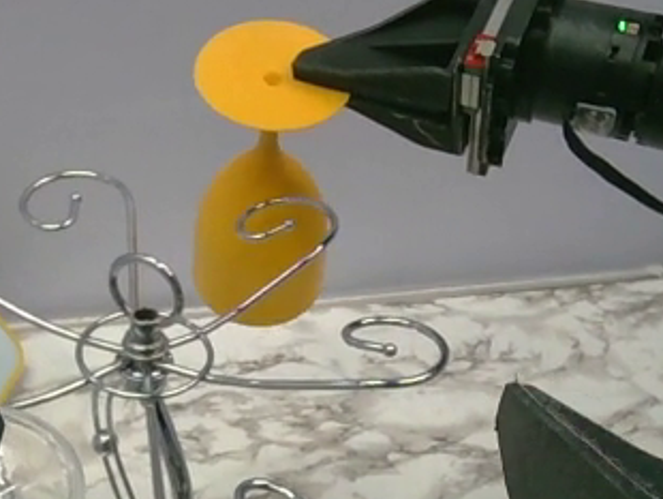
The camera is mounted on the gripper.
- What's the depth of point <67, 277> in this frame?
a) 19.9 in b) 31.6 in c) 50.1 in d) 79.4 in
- b
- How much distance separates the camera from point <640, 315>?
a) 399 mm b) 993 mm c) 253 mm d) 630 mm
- b
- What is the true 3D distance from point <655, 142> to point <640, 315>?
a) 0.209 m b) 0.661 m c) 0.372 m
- b
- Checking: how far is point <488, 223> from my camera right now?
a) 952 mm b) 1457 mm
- a
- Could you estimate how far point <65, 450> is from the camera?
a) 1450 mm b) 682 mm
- b
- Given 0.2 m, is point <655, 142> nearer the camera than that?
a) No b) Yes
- a
